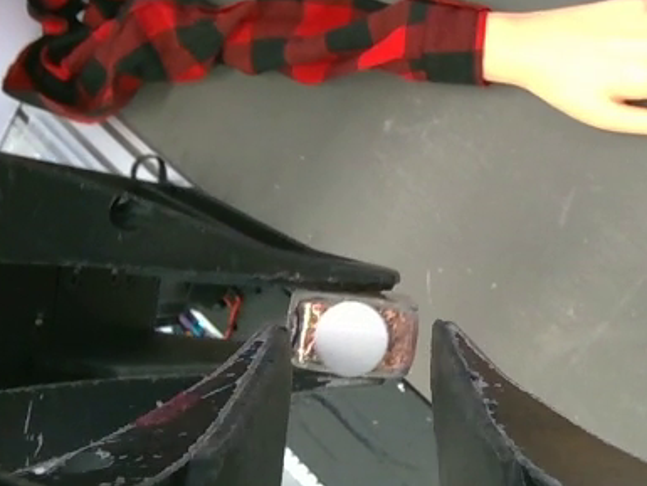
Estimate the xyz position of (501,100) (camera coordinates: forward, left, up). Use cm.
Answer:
(47.0, -13.0, 10.4)

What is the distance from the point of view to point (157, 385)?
0.162 metres

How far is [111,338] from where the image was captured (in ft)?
0.631

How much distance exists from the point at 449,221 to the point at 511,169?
0.197 ft

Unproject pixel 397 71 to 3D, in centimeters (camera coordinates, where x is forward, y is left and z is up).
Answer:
(46.9, -5.3, 12.3)

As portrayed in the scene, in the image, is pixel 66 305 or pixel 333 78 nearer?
pixel 66 305

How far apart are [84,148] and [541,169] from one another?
0.454m

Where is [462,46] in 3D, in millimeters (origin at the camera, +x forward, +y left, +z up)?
(435, -94, 132)

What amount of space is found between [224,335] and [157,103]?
228 mm

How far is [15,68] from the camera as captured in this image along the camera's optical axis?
2.017 feet

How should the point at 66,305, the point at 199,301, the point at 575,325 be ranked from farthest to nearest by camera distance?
1. the point at 199,301
2. the point at 575,325
3. the point at 66,305

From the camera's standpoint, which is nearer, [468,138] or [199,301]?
[468,138]

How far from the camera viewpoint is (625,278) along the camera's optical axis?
42.8 cm

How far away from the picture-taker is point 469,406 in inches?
3.66

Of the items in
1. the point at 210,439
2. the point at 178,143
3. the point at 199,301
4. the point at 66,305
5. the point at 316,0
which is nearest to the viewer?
the point at 210,439

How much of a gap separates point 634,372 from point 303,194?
28.8 centimetres

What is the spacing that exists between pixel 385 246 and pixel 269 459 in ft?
1.336

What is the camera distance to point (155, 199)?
17.4 cm

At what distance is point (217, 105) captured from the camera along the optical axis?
597mm

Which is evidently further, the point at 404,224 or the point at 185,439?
the point at 404,224

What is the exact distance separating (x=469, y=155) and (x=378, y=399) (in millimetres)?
201

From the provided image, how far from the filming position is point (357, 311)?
6.63 inches

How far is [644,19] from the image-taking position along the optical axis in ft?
1.303
